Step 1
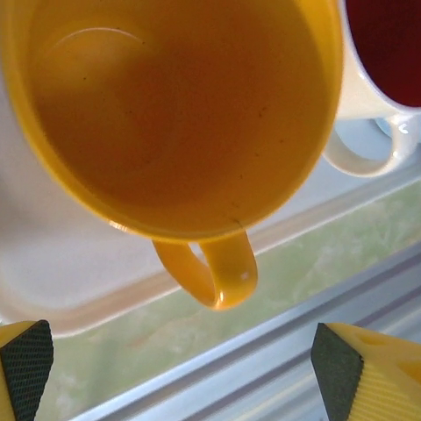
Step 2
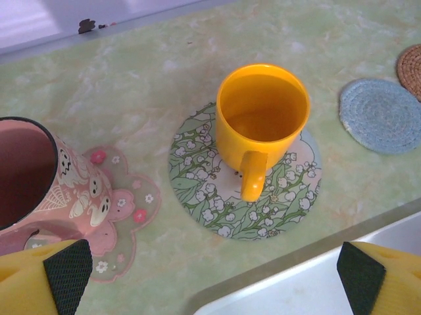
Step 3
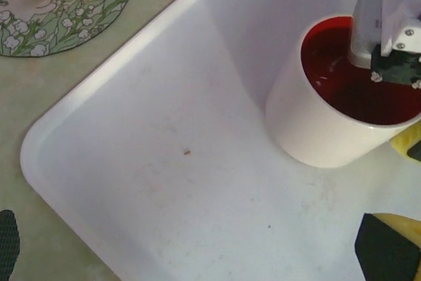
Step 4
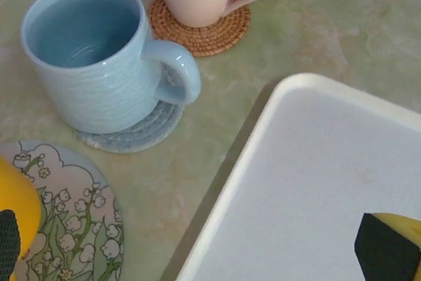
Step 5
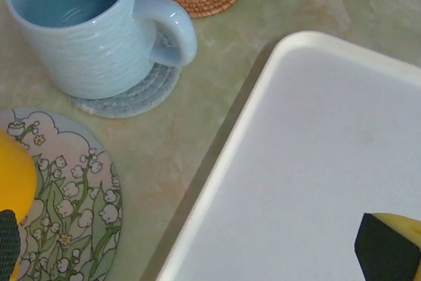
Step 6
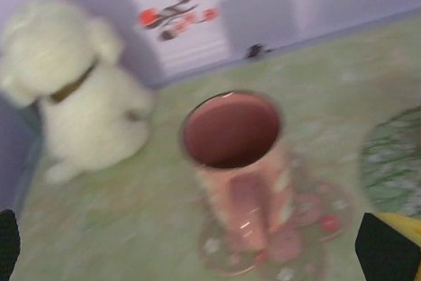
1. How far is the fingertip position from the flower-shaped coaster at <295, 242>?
approx. 0.275 meters
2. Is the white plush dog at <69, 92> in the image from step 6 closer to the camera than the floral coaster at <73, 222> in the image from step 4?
no
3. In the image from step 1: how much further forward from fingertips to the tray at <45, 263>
approx. 0.057 meters
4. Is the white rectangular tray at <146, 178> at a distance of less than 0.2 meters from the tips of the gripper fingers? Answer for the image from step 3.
yes
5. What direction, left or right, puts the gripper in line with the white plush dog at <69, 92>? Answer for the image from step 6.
left
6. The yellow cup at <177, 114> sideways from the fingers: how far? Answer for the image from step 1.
0.003 meters to the left
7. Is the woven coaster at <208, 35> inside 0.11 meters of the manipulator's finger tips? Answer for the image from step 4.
no
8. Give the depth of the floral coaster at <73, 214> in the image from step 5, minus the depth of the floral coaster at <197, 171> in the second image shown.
-0.050 meters
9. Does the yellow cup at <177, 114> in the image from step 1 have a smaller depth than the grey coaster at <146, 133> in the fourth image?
yes
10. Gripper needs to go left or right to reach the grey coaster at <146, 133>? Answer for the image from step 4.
left
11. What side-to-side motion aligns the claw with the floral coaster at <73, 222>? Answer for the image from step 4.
0.085 meters to the left
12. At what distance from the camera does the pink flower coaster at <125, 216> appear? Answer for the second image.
approx. 0.288 meters
